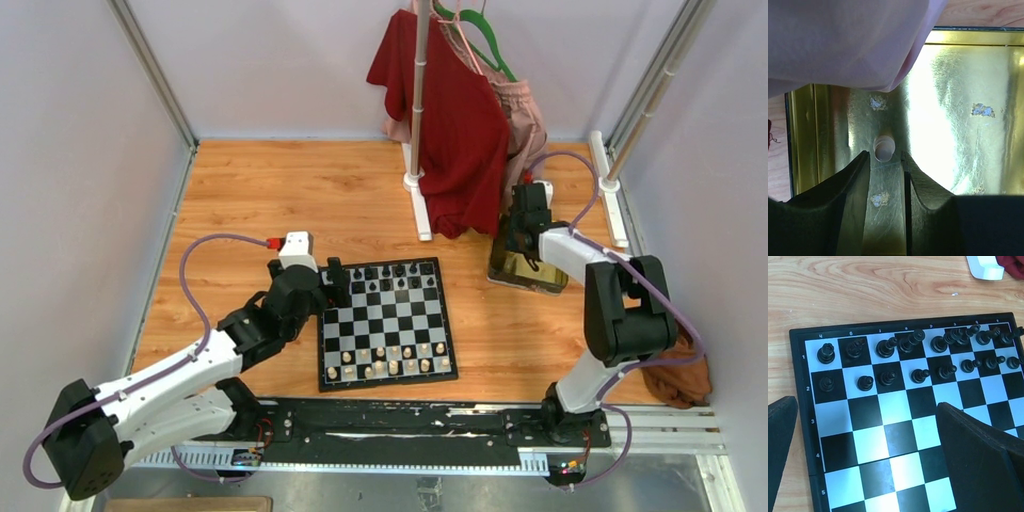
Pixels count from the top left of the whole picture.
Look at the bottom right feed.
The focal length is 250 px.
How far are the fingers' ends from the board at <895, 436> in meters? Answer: The Euclidean distance from the gripper fingertips to the board at <895, 436> is 0.117 meters.
